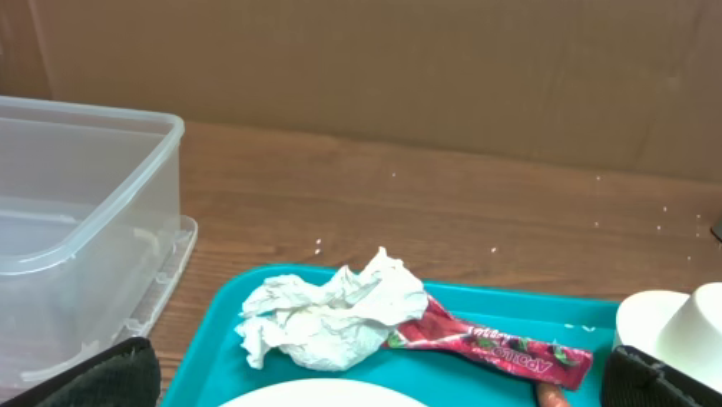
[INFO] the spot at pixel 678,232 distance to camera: 0.49 metres
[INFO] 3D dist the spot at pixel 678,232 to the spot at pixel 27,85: 0.81 metres
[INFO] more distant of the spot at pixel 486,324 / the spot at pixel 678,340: the spot at pixel 486,324
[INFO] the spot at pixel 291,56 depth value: 0.57 metres
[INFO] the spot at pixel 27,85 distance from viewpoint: 0.62 metres
